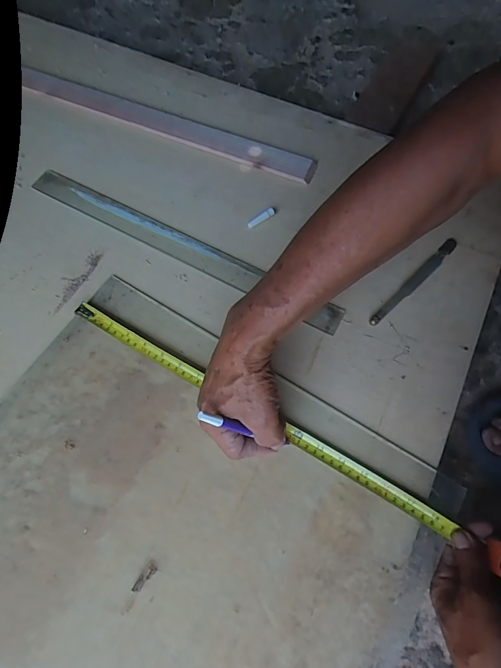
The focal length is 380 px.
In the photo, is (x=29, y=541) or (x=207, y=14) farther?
(x=207, y=14)

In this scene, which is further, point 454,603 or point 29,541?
point 29,541

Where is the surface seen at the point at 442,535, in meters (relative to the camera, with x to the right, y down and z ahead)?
(0.186, 0.195, 0.370)

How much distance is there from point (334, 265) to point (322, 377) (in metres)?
0.185

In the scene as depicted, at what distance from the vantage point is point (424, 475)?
1.287 ft

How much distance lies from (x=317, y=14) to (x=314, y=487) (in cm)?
84.4

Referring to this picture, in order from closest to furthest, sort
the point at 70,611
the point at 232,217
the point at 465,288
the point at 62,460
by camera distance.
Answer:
1. the point at 70,611
2. the point at 62,460
3. the point at 465,288
4. the point at 232,217

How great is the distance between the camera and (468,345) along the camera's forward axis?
0.447 m

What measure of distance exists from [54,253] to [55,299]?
70 millimetres

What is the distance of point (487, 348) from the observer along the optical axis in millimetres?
492

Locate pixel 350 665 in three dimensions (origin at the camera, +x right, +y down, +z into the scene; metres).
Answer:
(0.088, 0.291, 0.335)

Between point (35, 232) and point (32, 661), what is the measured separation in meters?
0.475

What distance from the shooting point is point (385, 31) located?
0.733m

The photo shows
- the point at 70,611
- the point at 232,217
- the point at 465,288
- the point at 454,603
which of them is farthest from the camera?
the point at 232,217

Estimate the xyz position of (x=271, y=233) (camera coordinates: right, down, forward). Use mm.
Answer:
(29, -134, 509)

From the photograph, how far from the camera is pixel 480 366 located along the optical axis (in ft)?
1.584

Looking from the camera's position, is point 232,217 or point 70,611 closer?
point 70,611

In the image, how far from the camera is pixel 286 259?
30.7cm

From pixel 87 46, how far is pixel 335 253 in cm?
65.5

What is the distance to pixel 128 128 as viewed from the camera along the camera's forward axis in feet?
1.865

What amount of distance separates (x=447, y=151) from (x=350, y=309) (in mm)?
248

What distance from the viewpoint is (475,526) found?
0.365 meters

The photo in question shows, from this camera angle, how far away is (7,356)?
0.454 metres
